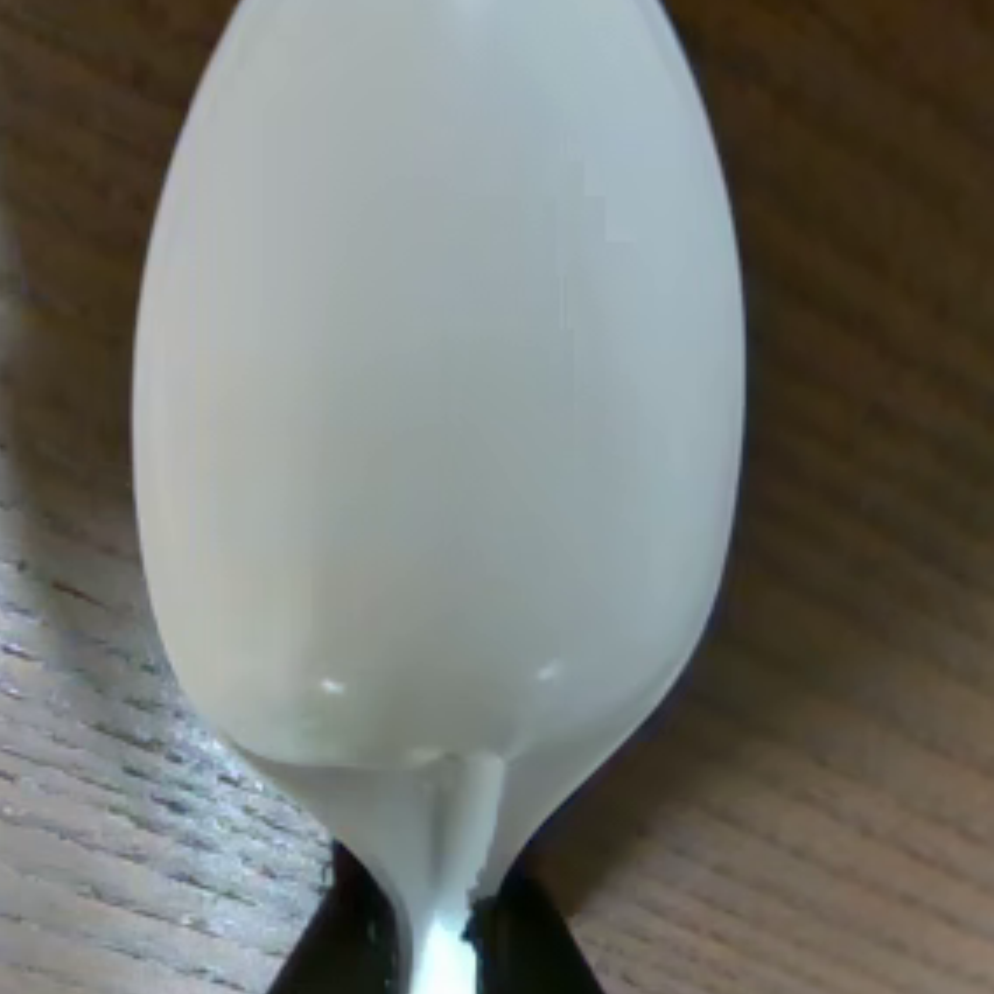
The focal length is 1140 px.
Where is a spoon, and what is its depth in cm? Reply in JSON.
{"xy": [439, 351], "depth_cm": 6.7}
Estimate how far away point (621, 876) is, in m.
0.093
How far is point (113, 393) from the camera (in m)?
0.070
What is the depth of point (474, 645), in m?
0.077
